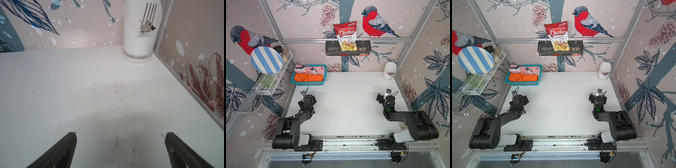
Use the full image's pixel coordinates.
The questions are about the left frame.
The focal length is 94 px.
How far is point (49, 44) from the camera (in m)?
0.403
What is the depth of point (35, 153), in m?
0.152
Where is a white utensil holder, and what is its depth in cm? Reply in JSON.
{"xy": [138, 40], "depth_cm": 29.4}
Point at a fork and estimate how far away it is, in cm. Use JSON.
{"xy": [147, 15], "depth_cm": 27.8}
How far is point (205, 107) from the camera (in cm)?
28.8
